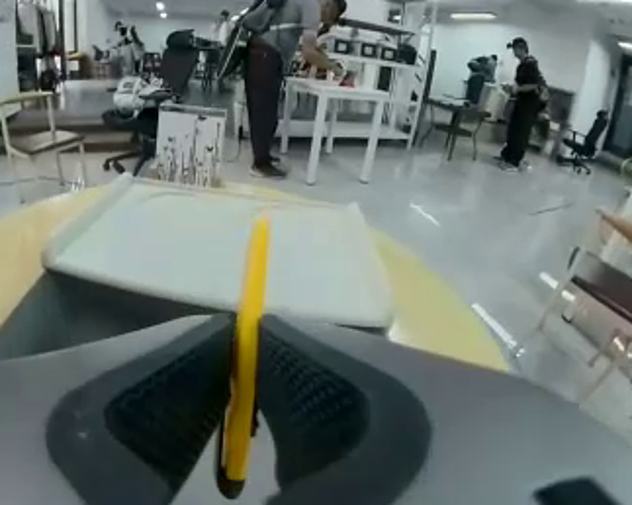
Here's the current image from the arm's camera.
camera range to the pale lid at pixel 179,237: 0.23 meters
